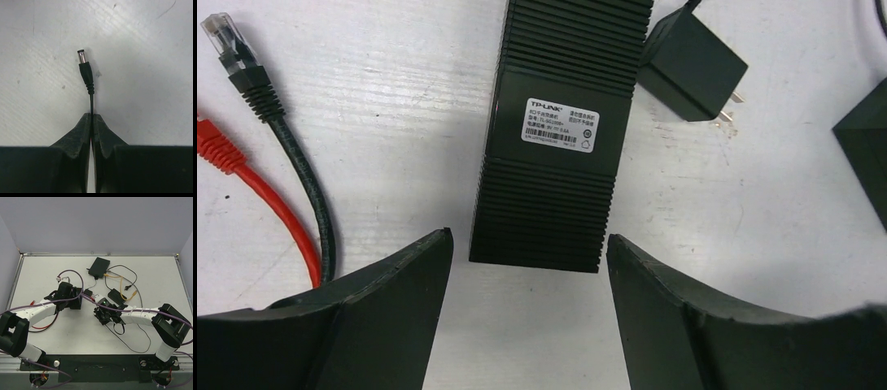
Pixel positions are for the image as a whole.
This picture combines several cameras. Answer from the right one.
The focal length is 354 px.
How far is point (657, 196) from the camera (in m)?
0.212
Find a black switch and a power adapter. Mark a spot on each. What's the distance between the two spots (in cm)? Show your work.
Black switch: at (556, 138), depth ≈ 16.6 cm
Power adapter: at (689, 68), depth ≈ 17.5 cm
Offset across the image ≈ 7.6 cm
Depth offset = 17.5 − 16.6 = 0.9 cm
Total distance = √(offset across the image² + depth offset²) = √(7.6² + 0.9²) = 7.7 cm
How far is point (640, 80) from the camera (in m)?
0.189
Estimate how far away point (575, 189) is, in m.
0.173
